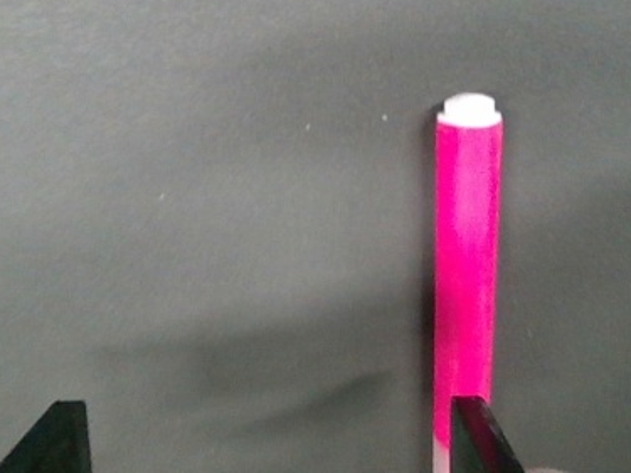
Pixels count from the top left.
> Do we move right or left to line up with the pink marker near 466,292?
right
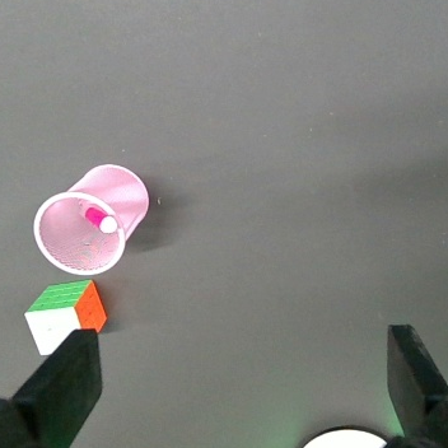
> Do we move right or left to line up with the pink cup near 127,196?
left
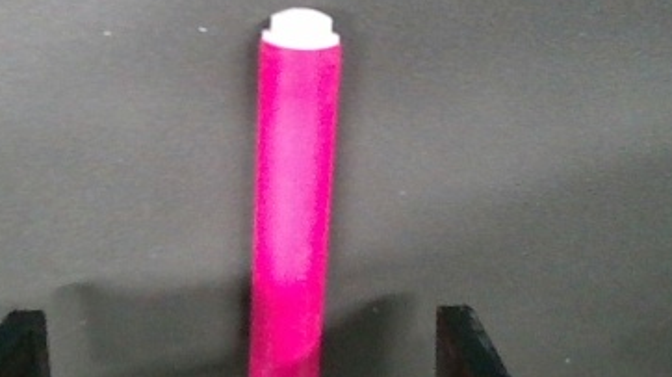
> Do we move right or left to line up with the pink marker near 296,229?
right
